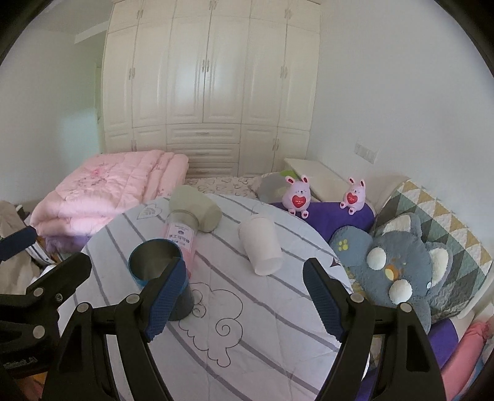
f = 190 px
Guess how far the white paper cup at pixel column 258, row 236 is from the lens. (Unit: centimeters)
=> About 31.7 cm from the camera.
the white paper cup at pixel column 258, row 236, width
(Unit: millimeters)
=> Best guess: 58 mm.
